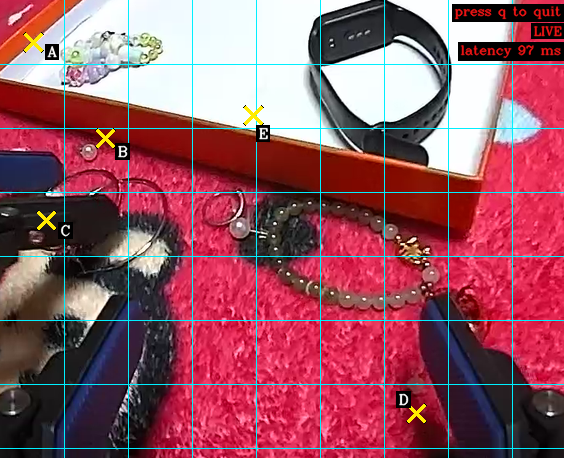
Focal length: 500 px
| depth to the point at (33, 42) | 0.30 m. |
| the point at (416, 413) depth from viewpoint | 0.14 m. |
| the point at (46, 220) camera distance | 0.15 m. |
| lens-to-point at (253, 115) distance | 0.22 m. |
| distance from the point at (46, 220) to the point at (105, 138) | 0.09 m. |
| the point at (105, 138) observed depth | 0.24 m. |
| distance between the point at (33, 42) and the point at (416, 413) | 0.32 m. |
